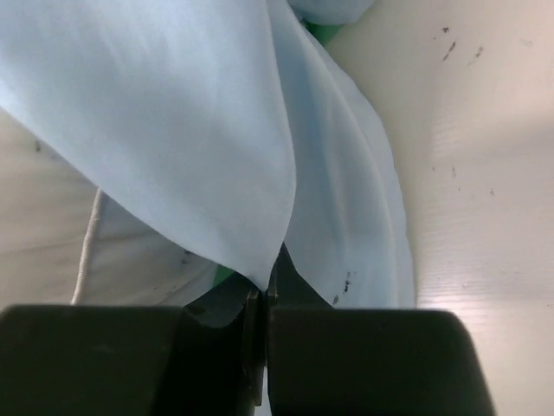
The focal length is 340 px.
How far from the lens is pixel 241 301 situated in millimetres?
83

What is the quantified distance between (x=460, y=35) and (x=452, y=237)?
4.42 inches

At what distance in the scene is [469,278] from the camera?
20.2cm

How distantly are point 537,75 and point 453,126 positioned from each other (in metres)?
0.044

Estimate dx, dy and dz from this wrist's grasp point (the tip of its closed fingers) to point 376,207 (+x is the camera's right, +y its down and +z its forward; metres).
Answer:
(0.059, -0.019, 0.042)

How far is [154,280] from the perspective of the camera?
243 millimetres

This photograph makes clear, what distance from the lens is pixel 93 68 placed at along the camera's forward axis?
0.141 meters

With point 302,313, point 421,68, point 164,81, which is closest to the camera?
point 302,313

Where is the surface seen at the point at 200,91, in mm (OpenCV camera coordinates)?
(-33, -47, 137)

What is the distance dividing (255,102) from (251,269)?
0.067 m

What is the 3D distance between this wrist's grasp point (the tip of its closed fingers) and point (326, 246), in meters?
0.070

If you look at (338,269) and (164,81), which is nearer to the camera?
(164,81)

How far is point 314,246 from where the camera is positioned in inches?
8.33

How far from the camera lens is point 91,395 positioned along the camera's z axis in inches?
1.15

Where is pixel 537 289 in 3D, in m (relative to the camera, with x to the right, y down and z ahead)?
(0.143, 0.045, 0.186)

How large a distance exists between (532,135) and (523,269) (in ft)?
0.242

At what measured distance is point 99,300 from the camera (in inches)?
9.40

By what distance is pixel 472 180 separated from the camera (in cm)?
19.0

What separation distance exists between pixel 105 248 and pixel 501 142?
0.256 m

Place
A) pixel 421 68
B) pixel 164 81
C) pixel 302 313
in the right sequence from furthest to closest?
pixel 421 68
pixel 164 81
pixel 302 313

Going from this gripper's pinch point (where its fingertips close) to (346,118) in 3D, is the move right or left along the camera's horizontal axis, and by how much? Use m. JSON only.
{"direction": "right", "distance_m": 0.041}

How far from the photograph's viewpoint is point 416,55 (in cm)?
19.1

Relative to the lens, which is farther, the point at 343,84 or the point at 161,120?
the point at 343,84

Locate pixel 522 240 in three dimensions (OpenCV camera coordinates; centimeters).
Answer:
(13.3, 1.8, 18.4)

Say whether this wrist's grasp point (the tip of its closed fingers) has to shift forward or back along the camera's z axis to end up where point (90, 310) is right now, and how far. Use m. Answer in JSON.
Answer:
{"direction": "back", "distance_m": 0.115}

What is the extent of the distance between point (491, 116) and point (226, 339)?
0.633ft

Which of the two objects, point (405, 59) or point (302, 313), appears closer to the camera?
point (302, 313)
